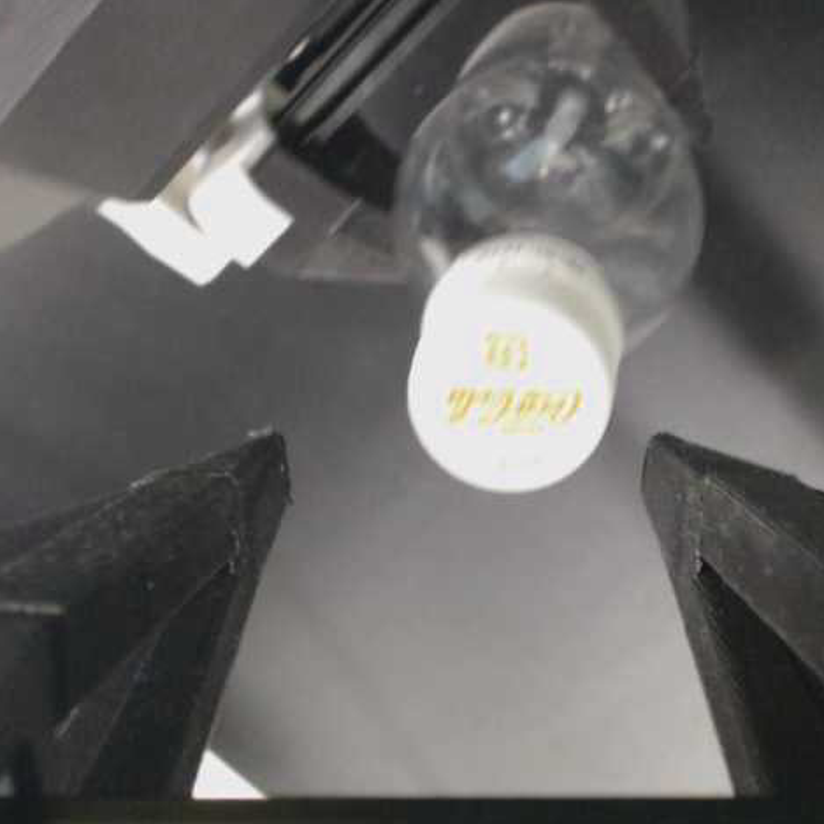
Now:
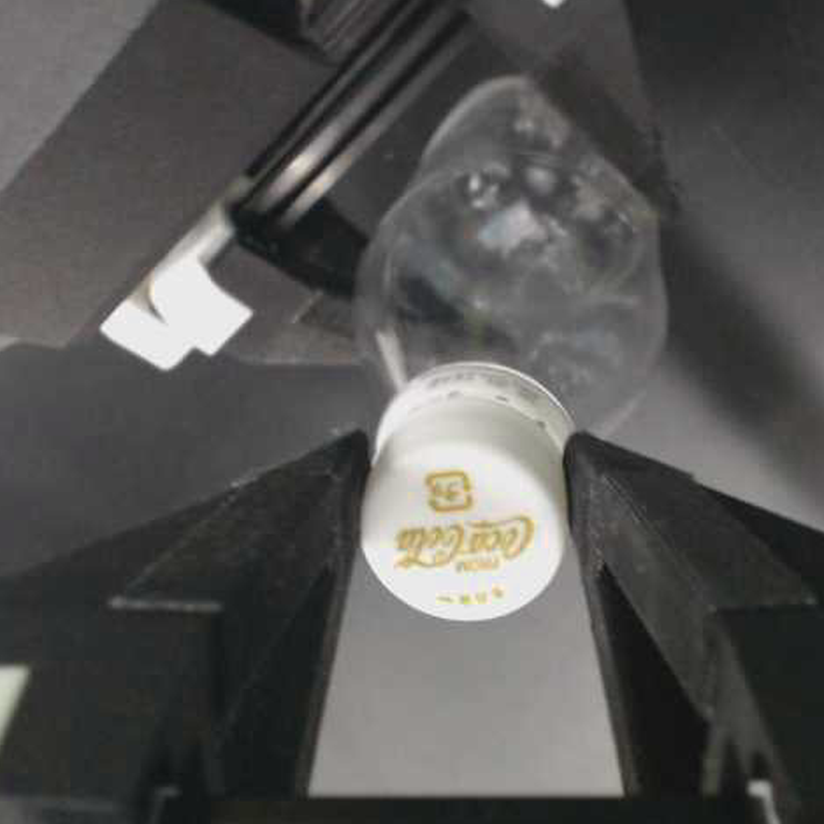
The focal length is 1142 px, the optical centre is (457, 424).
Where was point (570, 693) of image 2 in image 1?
[588, 638]
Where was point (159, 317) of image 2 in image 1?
[197, 227]
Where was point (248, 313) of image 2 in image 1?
[288, 221]
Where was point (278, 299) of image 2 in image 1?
[317, 208]
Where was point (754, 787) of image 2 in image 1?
on the gripper
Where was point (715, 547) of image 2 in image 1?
on the gripper
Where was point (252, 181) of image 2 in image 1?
[289, 94]
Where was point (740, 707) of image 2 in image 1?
on the gripper
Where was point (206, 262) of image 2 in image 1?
[247, 168]
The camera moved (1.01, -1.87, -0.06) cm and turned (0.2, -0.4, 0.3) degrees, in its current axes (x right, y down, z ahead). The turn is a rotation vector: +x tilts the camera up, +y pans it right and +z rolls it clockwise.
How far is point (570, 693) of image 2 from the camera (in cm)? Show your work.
Match in image 1: (588, 638)
Lens distortion: small
Without the rotation = (588, 638) rotated by (-0.2, 0.4, -0.3) degrees = (597, 642)
Parallax in y = 642 - 693 = -51 px
Pixels from centre = 642 - 424 = 218 px
Depth = (focal length · move down - pixels from centre · move ahead) / parallax = (1142 · (-1.87) - 218 · (-0.06)) / (-51) = (-2135.54 - (-13.08)) / (-51) = -2122.46 / (-51) = 41.6 cm
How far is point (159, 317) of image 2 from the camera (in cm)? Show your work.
Match in image 1: (197, 227)
Lens distortion: small
Without the rotation = (197, 227) rotated by (-0.2, 0.4, -0.3) degrees = (205, 233)
Parallax in y = 233 - 317 = -84 px
Pixels from centre = 233 - 424 = -191 px
Depth = (focal length · move down - pixels from centre · move ahead) / parallax = (1142 · (-1.87) - (-191) · (-0.06)) / (-84) = (-2135.54 - 11.46) / (-84) = -2147 / (-84) = 25.6 cm
